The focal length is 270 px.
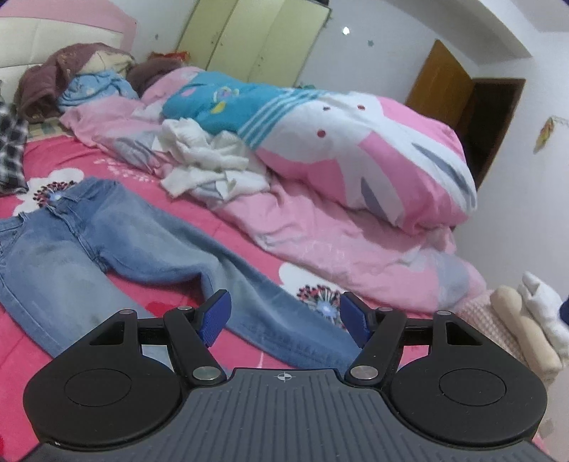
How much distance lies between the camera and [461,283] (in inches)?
25.56

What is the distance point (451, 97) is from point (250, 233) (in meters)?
2.500

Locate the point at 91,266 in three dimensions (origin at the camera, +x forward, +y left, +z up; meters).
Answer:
(0.301, 0.273, -0.046)

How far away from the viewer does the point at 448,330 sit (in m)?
0.080

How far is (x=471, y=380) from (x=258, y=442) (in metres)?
0.055

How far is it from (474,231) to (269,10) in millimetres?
2264

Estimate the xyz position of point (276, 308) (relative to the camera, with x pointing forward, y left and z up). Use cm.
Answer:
(43.7, 1.6, -12.6)

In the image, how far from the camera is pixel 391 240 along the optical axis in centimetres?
69.6

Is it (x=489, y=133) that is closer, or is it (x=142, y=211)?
(x=142, y=211)

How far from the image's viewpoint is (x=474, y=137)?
1869mm

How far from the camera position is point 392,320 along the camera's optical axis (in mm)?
89

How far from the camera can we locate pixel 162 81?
94.5cm

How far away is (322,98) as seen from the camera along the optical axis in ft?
2.191

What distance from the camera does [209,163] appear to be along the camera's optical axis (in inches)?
24.61

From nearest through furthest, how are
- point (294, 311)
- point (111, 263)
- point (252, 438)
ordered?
1. point (252, 438)
2. point (111, 263)
3. point (294, 311)

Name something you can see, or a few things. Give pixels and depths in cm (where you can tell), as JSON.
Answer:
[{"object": "pink flowered bedsheet", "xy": [85, 160], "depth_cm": 54.7}, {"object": "checked garment", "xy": [11, 142]}]

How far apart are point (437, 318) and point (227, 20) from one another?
88.83 inches

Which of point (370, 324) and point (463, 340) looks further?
point (370, 324)
